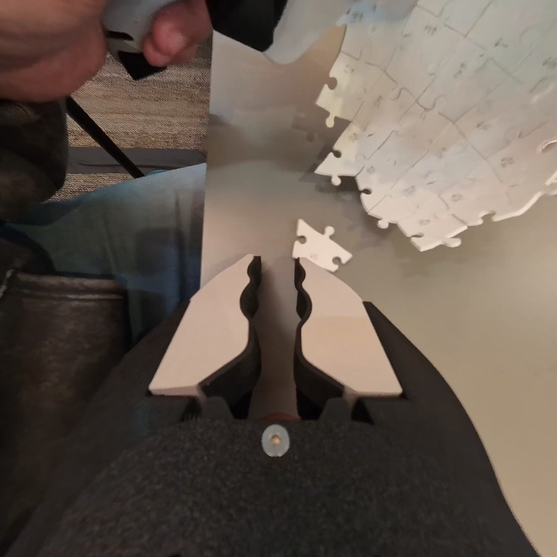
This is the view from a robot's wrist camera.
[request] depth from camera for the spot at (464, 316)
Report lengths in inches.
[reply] Looks like 6 inches.
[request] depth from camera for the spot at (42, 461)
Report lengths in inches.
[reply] Looks like 6 inches.
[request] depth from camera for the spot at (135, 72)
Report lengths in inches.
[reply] Looks like 5 inches.
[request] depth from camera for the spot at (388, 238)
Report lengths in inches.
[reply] Looks like 6 inches.
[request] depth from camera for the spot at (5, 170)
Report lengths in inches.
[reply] Looks like 6 inches.
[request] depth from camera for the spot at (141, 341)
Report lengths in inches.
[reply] Looks like 3 inches.
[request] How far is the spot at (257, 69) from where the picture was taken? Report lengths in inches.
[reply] Estimated at 7 inches.
